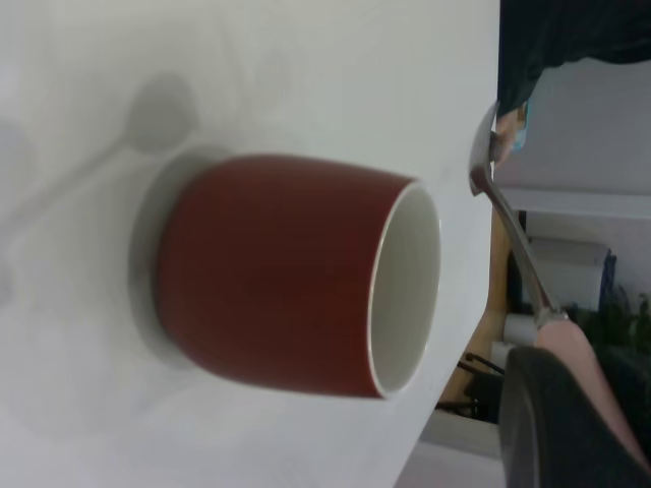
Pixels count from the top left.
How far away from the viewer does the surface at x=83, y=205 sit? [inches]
~8.0 inches
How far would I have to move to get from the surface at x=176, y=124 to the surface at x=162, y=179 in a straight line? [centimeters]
~2.2 centimeters
